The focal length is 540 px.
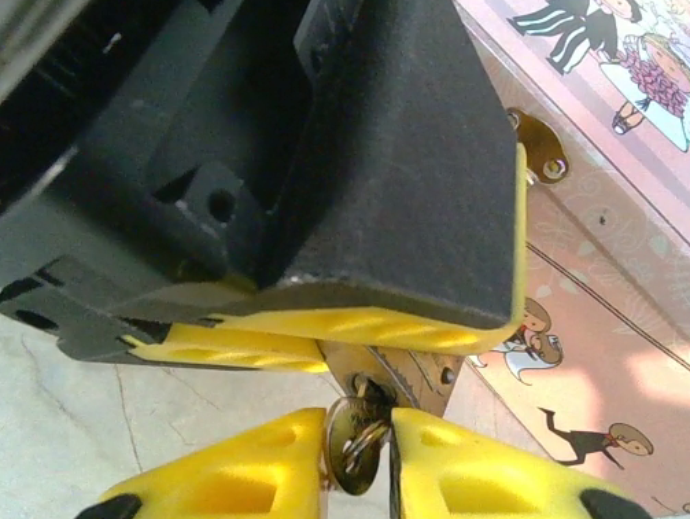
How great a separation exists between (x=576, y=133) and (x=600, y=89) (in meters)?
0.030

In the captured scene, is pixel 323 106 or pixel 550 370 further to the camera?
pixel 550 370

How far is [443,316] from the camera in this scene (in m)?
0.063

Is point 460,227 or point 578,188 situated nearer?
point 460,227

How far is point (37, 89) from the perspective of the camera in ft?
0.126

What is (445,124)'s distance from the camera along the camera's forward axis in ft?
0.216

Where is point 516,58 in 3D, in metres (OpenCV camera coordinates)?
(0.043, -0.051, 0.133)

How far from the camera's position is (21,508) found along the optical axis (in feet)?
0.383

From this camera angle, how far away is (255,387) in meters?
0.153

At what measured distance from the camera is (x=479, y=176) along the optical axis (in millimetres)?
70

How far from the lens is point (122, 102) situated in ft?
0.132

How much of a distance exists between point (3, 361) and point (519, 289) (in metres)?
0.119

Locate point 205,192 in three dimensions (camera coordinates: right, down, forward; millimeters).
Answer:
(-12, -6, 47)

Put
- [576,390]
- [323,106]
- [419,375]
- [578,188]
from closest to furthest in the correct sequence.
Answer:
[323,106], [419,375], [578,188], [576,390]

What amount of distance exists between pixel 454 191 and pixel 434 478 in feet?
0.118

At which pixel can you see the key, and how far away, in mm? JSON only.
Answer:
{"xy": [354, 445], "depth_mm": 91}

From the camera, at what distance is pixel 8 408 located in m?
0.124
